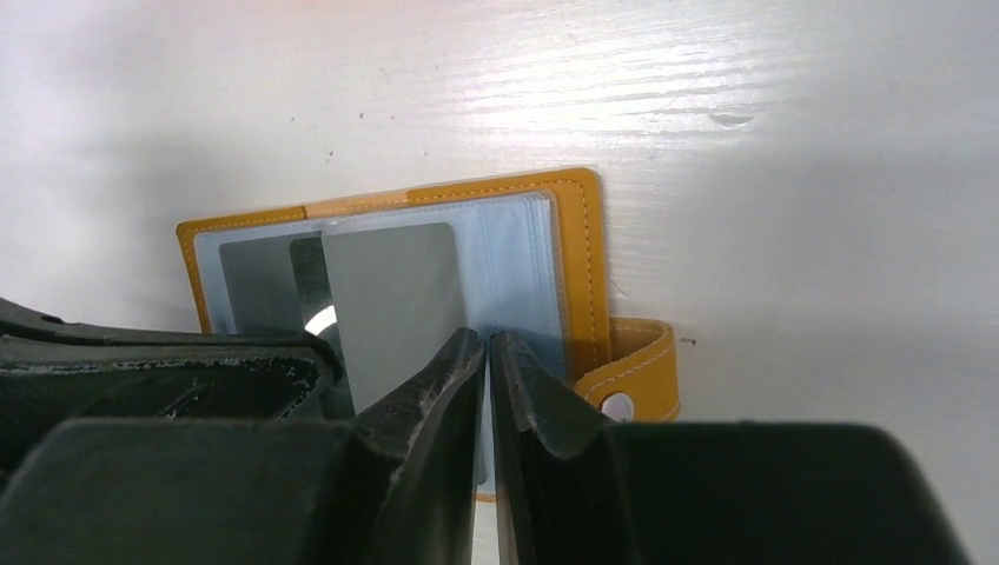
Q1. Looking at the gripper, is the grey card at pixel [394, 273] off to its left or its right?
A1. Left.

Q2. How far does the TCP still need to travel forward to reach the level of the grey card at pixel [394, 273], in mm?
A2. 25 mm.

